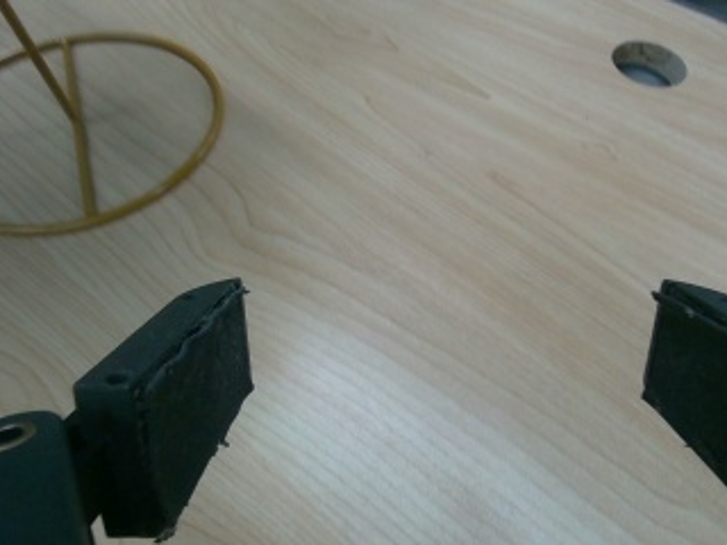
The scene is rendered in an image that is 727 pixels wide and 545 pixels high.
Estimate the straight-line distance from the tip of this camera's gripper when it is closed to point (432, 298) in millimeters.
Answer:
120

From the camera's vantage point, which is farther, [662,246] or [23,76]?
[23,76]

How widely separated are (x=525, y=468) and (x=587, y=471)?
0.081 ft

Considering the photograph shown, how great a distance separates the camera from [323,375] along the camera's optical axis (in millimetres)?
213

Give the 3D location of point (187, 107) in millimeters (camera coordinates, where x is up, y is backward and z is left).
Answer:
(99, -304, 104)

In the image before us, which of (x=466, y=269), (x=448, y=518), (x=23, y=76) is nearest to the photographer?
(x=448, y=518)

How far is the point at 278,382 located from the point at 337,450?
0.04 metres

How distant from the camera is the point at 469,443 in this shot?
0.645 feet

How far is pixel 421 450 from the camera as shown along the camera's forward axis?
0.643 ft

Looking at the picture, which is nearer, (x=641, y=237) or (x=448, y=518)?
(x=448, y=518)

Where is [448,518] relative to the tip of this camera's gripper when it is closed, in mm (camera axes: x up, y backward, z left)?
(-86, -72, -14)

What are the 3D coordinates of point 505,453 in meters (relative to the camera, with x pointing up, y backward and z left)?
(-0.073, -0.194, -0.057)

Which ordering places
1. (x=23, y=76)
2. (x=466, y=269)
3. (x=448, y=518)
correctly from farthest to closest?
(x=23, y=76) > (x=466, y=269) > (x=448, y=518)

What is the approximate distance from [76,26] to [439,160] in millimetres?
271

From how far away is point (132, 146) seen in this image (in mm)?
286

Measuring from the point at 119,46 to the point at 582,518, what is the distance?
1.242 feet

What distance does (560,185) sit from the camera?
0.869ft

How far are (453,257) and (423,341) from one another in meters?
0.05

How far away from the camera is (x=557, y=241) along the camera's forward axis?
24.5cm

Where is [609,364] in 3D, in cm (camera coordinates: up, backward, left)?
(-4.1, -21.1, -11.0)

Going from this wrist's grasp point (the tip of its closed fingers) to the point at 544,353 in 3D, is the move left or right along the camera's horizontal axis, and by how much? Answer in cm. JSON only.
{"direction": "right", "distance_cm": 6.3}

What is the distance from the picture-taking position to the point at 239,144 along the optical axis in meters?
0.28

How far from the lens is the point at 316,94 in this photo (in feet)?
1.01

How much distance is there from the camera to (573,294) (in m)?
0.23

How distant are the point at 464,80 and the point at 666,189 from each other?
139 mm

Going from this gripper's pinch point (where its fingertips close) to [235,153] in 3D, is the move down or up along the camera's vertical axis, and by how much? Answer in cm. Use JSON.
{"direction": "up", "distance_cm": 7.3}
